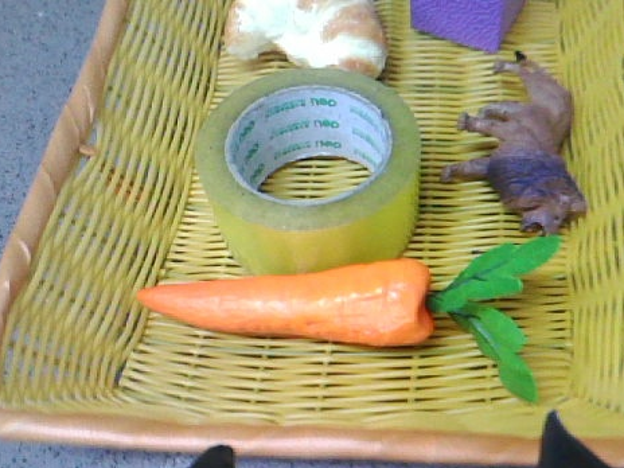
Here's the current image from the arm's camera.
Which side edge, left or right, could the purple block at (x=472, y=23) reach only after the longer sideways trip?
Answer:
left
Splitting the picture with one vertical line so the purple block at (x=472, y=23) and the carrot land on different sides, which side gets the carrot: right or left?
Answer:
left
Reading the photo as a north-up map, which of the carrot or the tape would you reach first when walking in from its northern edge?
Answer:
the tape
